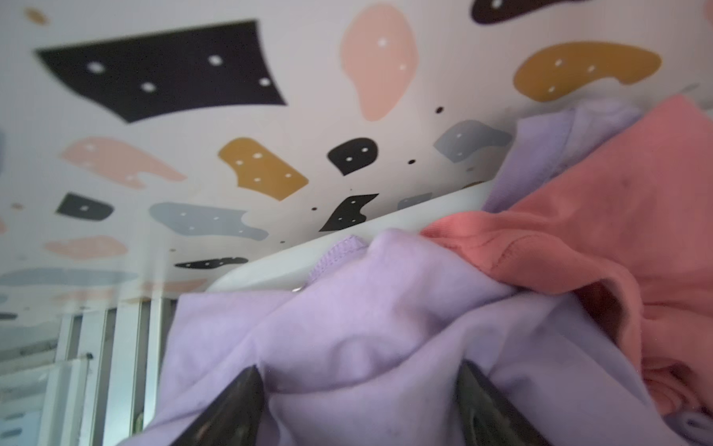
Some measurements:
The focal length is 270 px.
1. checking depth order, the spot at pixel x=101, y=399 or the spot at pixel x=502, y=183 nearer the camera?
the spot at pixel x=502, y=183
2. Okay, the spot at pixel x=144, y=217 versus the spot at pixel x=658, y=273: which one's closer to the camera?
the spot at pixel x=658, y=273
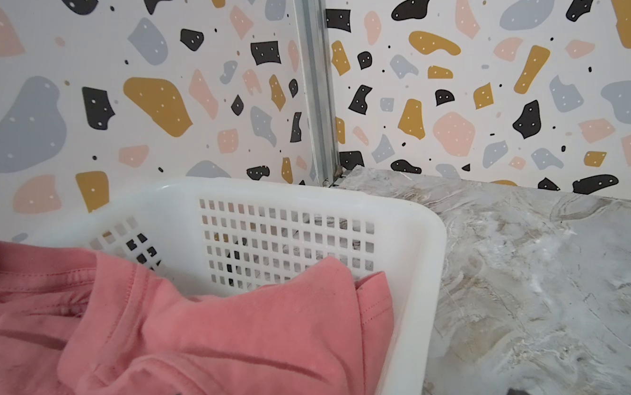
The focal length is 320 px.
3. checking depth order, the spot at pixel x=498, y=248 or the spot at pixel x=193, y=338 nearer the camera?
the spot at pixel x=193, y=338
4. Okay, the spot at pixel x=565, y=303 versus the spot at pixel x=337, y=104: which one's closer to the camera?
the spot at pixel x=565, y=303
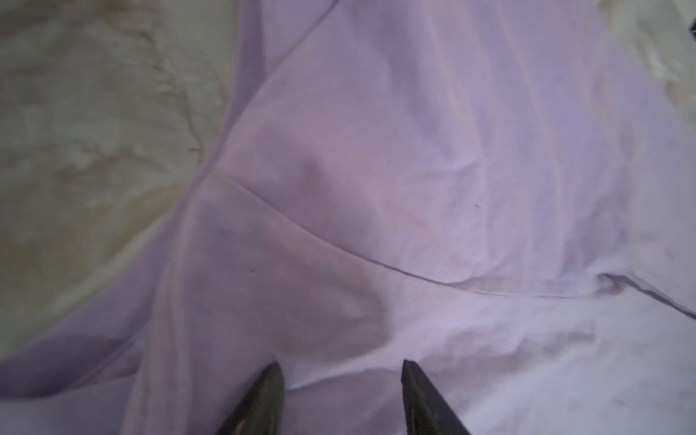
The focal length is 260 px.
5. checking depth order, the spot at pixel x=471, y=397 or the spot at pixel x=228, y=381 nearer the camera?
the spot at pixel x=228, y=381
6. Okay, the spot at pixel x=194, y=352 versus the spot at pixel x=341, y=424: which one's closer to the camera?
the spot at pixel x=194, y=352
